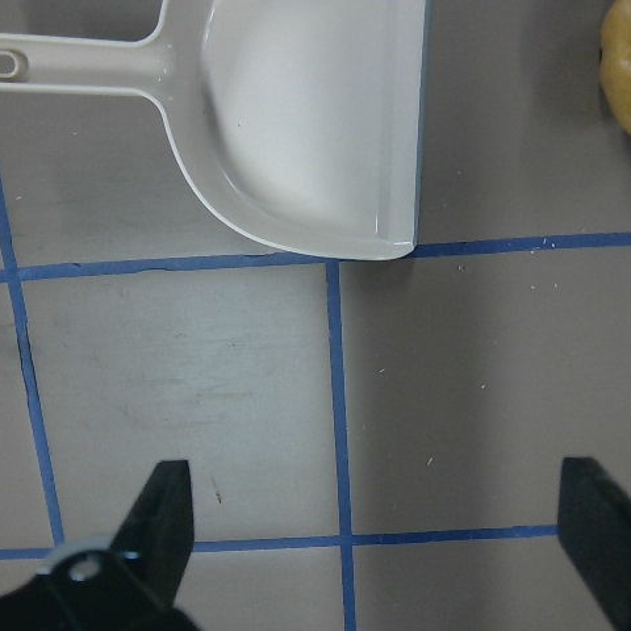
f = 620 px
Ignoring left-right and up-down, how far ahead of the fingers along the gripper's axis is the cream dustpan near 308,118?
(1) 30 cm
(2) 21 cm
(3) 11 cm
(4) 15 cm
(1) 30 cm
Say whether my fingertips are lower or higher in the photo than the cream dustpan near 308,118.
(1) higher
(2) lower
(2) lower
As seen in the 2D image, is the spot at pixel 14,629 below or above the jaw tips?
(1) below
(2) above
(1) below
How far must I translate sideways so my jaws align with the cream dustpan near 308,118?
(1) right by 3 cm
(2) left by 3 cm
(2) left by 3 cm
